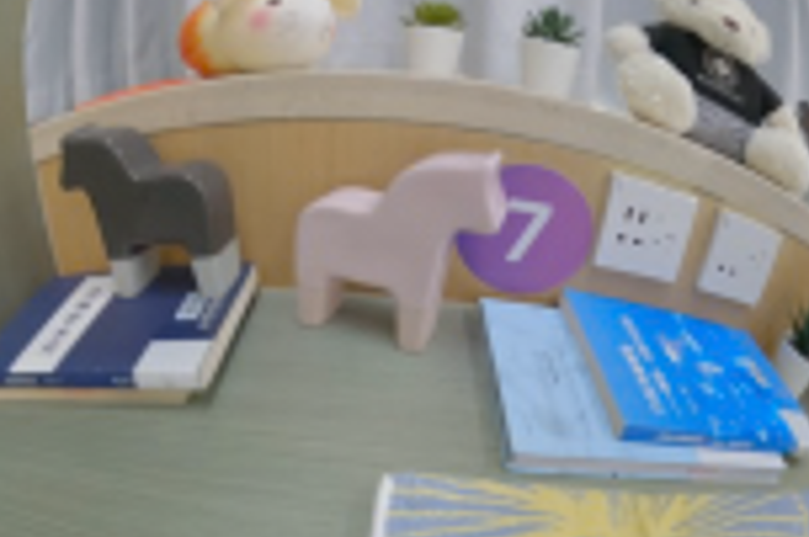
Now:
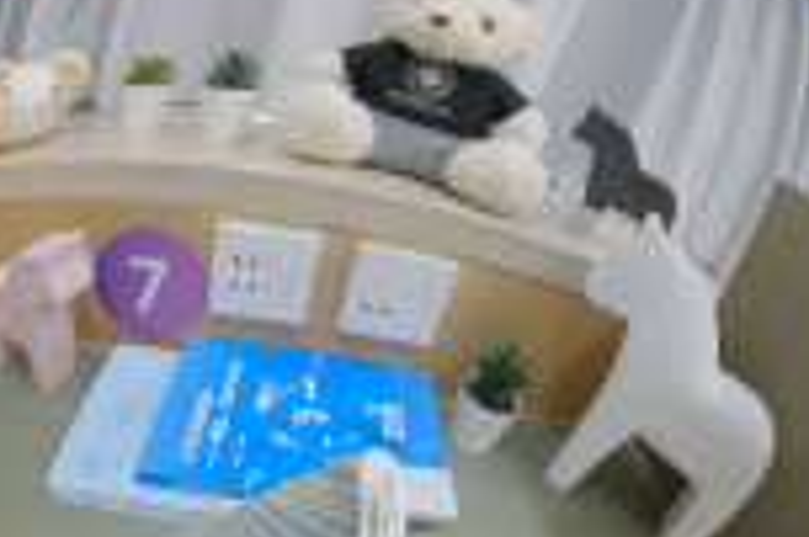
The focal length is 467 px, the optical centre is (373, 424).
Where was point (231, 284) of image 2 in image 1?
[619, 236]
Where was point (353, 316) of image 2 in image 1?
[711, 276]
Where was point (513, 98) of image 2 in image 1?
[773, 95]
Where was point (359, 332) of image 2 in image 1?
[711, 291]
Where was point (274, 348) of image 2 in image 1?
[643, 305]
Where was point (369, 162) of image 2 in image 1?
[690, 134]
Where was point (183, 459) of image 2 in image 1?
[656, 411]
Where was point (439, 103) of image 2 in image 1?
[734, 91]
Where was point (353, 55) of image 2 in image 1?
[654, 36]
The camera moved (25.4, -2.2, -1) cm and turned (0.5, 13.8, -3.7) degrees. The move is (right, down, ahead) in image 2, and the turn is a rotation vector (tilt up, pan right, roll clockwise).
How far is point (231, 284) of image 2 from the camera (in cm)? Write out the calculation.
Same point in image 1: (619, 236)
Lens distortion: too large to triangulate
Depth by eye ≈ 37.9 cm
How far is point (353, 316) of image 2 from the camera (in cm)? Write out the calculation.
Same point in image 1: (711, 276)
Lens distortion: too large to triangulate
Depth by eye ≈ 41.1 cm
